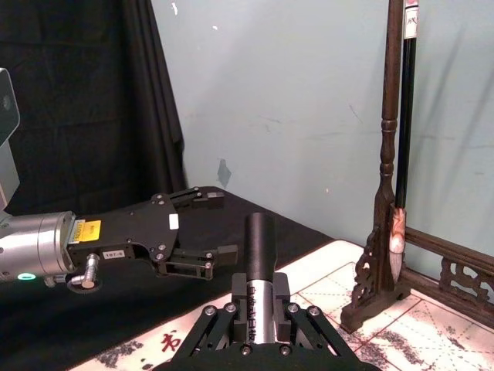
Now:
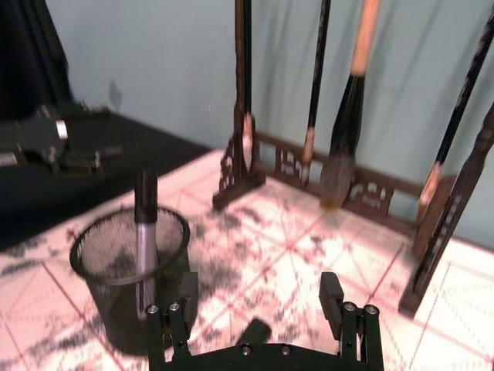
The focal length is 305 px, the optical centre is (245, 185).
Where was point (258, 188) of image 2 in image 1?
[402, 304]
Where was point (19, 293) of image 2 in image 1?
out of view
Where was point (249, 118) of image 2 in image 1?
[402, 215]
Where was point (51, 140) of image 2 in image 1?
[162, 236]
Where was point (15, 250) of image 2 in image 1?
[108, 356]
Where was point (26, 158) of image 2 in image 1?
[134, 252]
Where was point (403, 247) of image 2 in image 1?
out of view
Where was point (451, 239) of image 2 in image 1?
out of view
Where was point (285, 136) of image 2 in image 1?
[435, 231]
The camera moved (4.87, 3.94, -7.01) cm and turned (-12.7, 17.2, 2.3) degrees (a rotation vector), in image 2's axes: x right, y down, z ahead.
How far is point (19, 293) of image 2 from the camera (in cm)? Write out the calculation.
Match in image 1: out of view, so can't triangulate
Depth ≈ 31.0 cm
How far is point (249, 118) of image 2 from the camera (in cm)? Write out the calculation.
Match in image 1: (402, 215)
Lens distortion: small
Corrected for the turn = (402, 215) rotated by (12.7, -17.2, -2.3) degrees = (299, 143)
Shift in x = 299 − 249 = 50 px
Pixels from centre = 299 − 245 = 54 px
Depth = (focal length × move right − pixels from centre × move ahead) ÷ shift = (305 × 4.87 − 54 × (-7.01)) ÷ 50 = (1485.35 − (-378.54)) ÷ 50 = 1863.89 ÷ 50 = 37.3 cm
